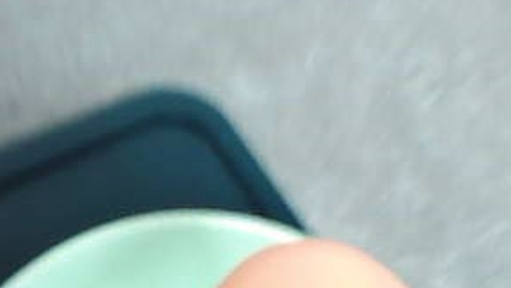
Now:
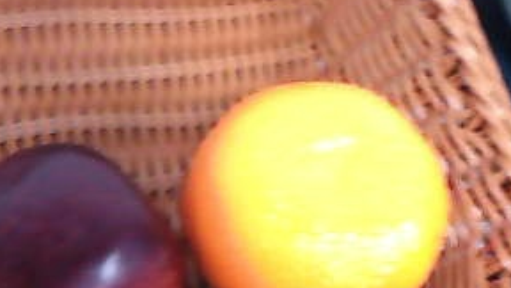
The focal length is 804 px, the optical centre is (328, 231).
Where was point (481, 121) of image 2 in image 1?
out of view
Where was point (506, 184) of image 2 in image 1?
out of view
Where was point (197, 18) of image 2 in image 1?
out of view
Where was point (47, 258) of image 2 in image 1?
out of view
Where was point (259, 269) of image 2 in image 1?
out of view
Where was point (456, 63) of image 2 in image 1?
out of view
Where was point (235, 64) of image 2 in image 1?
out of view
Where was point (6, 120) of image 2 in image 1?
out of view
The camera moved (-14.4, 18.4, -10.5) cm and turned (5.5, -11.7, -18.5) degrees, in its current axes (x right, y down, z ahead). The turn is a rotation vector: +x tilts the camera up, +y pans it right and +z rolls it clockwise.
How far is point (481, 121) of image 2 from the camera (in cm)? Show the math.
Same point in image 1: out of view, so can't triangulate
Depth by eye ≈ 25.2 cm
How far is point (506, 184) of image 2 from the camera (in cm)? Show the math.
Same point in image 1: out of view, so can't triangulate
Depth by eye ≈ 24.6 cm
